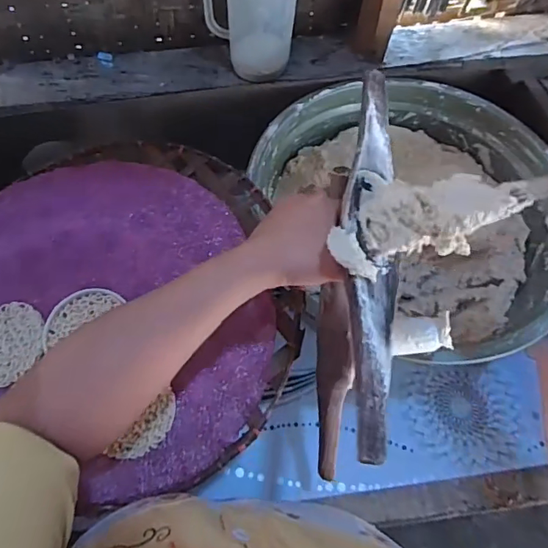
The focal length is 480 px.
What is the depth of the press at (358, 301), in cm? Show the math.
Edge pixels: (384, 76), (358, 459)
Physical size ≈ 27.0 cm
Apparent size = √((384 − 358)² + (459 − 76)²) = 384 px
Depth = focal length × physical size ÷ apparent size = 480 × 27.0 ÷ 384 = 33.8 cm
